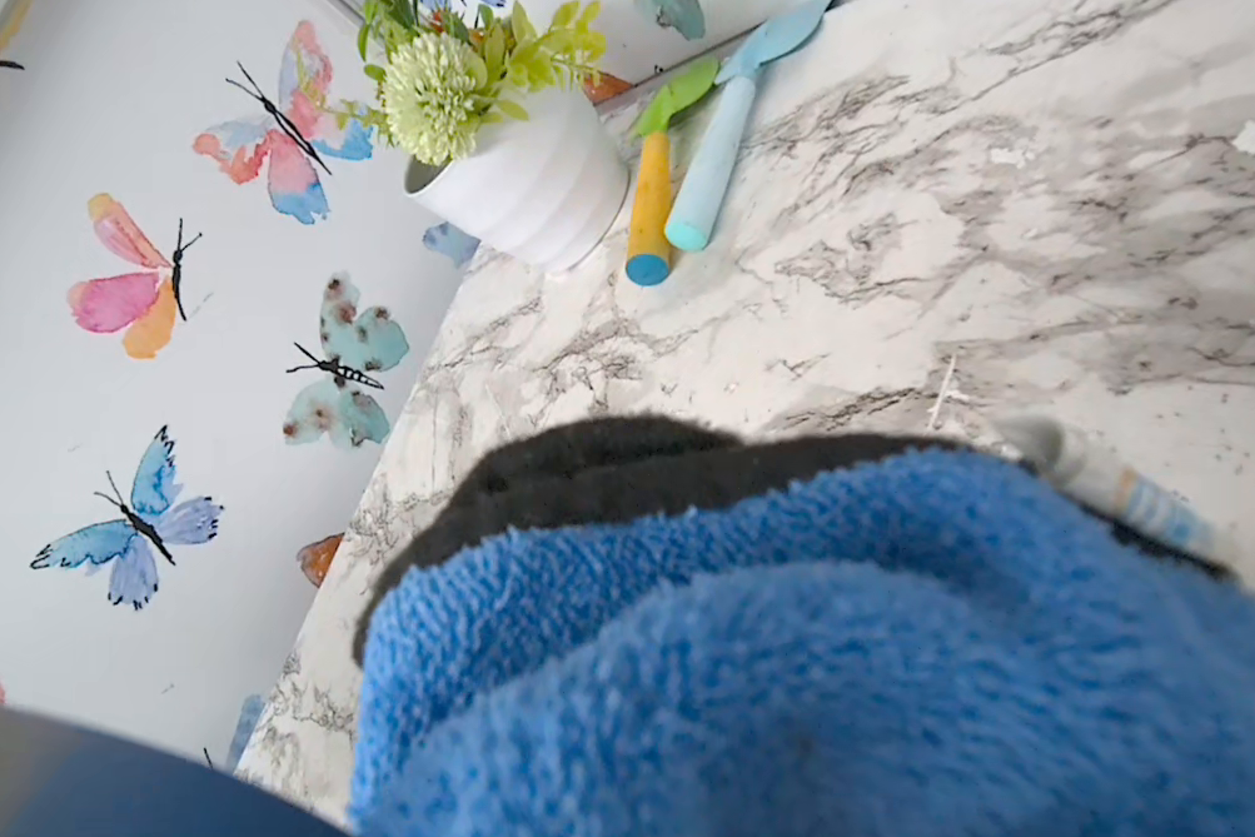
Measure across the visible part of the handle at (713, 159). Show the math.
Physical size ≈ 10.9 cm
Endpoints: (682, 248), (743, 76)
Apparent size = √((743 − 682)² + (248 − 76)²) = 182 px
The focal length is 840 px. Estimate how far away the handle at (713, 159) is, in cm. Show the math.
Depth = focal length × physical size / apparent size = 840 × 10.9 / 182 = 50.3 cm
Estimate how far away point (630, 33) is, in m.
0.637
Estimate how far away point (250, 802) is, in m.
0.062
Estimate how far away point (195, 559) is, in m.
0.723
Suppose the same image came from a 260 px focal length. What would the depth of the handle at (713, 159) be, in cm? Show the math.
Depth = focal length × physical size / apparent size = 260 × 10.9 / 182 = 15.6 cm
